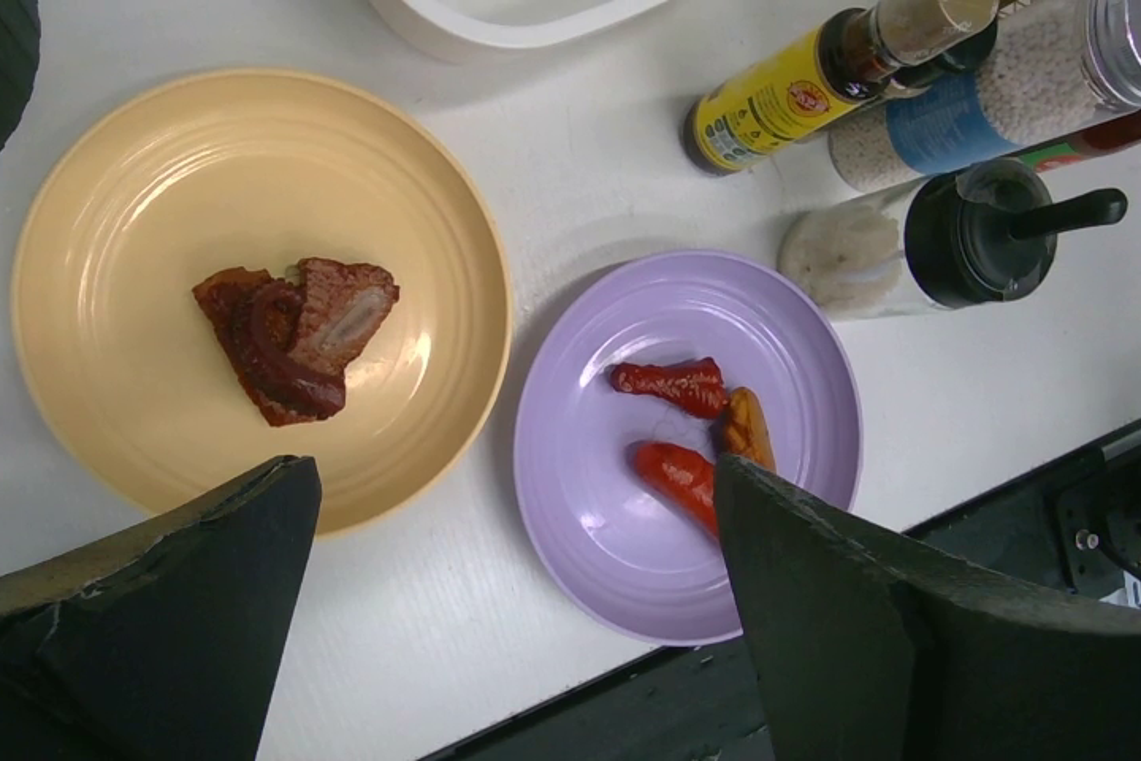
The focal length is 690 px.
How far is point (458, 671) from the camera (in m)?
0.34
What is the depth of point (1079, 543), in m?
0.45
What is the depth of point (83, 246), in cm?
27.6
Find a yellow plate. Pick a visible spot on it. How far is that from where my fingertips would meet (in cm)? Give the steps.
Where the fingertips would meet: at (512, 473), depth ≈ 14.9 cm
Yellow plate: at (255, 170), depth ≈ 30.2 cm
Forward = object depth − fingertip depth = 30.2 − 14.9 = 15.3 cm
Right of the fingertips ≈ -11.5 cm
Down from the fingertips ≈ -11.4 cm
Straight-line distance = √(forward² + right² + down²) = √(15.3² + (-11.5)² + (-11.4)²) = 22.3 cm
